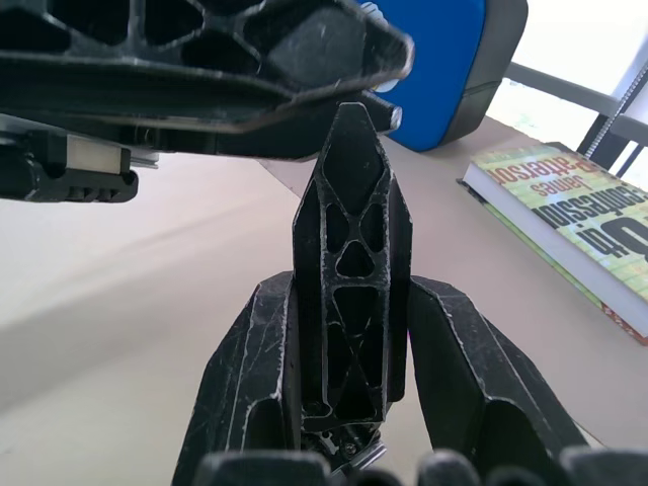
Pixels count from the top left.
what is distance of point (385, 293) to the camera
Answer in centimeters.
8.7 cm.
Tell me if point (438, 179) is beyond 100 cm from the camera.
No.
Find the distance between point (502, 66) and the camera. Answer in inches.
17.4 in.
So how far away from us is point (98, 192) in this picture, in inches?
4.7 in.
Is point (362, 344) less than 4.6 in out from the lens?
Yes.
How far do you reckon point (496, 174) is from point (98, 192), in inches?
15.5 in.
